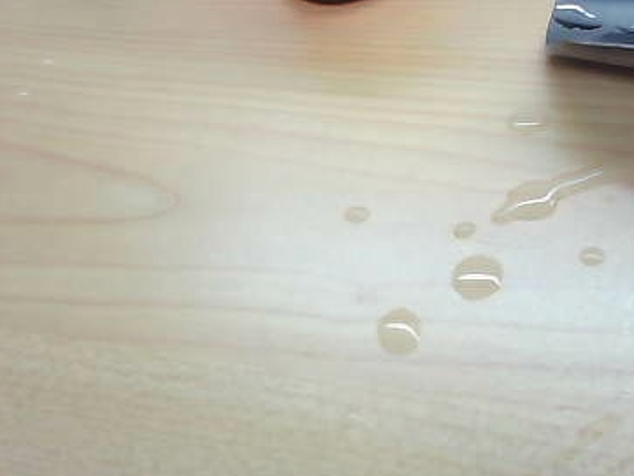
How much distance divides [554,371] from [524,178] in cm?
5.4

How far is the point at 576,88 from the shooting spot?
21.4 centimetres

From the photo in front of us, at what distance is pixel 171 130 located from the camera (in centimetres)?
24.3

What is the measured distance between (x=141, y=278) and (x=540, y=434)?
109mm

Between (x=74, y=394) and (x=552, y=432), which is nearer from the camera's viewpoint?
(x=552, y=432)

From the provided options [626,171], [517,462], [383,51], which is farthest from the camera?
[383,51]

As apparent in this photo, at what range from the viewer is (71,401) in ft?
0.644

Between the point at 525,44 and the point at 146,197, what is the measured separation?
0.117 meters

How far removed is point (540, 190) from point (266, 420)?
0.286 ft

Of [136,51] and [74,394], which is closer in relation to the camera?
[74,394]

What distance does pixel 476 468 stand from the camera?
162mm

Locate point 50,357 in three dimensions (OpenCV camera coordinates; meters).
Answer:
(-0.066, 0.030, 0.205)

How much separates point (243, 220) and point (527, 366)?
0.086 m

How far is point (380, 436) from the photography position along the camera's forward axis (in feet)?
0.561

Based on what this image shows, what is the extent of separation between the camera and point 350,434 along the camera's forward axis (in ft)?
0.568

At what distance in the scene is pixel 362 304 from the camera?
0.627 feet

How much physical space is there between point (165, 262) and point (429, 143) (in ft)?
0.253

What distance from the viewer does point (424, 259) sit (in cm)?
19.5

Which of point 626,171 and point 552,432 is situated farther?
point 626,171

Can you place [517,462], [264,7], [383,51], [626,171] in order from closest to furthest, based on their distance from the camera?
[517,462], [626,171], [383,51], [264,7]

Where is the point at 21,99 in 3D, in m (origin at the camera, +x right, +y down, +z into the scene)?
(-0.095, -0.045, 0.269)

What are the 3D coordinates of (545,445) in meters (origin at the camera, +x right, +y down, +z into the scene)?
(0.047, 0.043, 0.161)

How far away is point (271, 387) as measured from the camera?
0.606 ft
